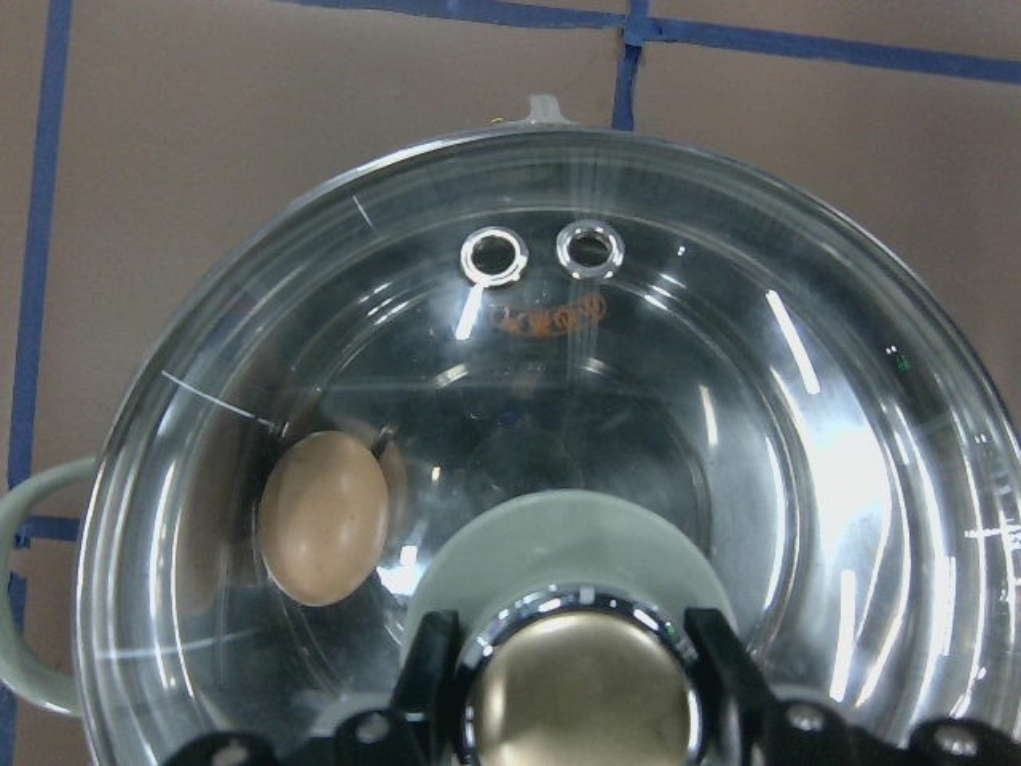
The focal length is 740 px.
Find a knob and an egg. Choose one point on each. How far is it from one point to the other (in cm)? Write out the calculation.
Knob: at (575, 704), depth ~ 12.5 cm
Egg: at (326, 517), depth ~ 24.4 cm
Offset across the image ~ 7.3 cm
Depth offset = 24.4 - 12.5 = 11.9 cm
Distance = sqrt(offset across the image**2 + depth offset**2) = sqrt(7.3**2 + 11.9**2) = 14.0 cm
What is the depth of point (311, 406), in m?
0.25
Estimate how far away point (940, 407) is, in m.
0.19
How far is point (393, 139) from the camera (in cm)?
31.5
